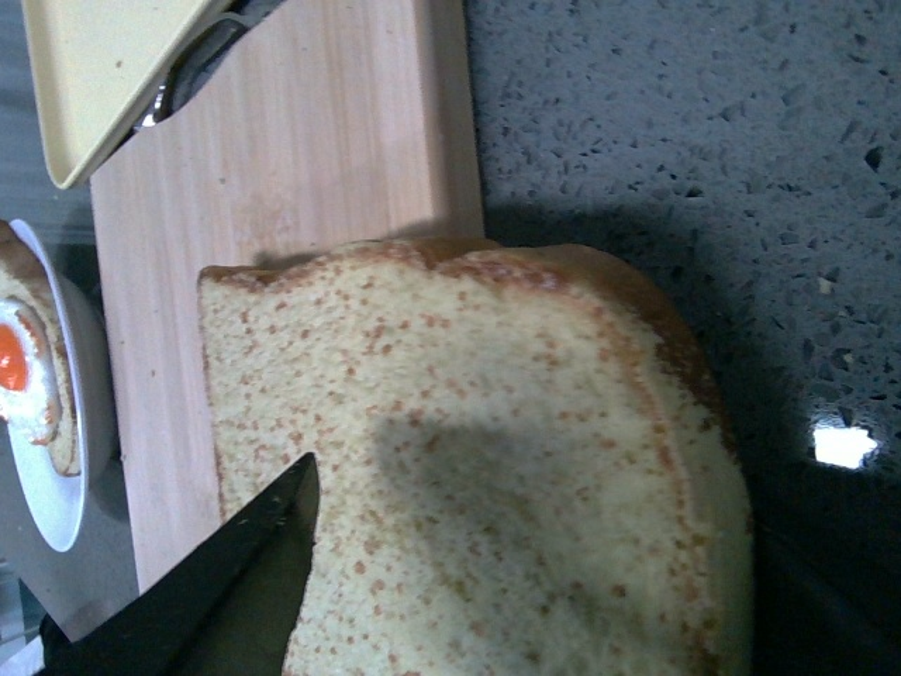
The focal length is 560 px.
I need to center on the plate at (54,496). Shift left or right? left
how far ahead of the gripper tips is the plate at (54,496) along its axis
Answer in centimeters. 20.1
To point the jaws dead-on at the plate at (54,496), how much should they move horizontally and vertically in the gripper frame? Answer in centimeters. 28.1 to the left, 21.1 down
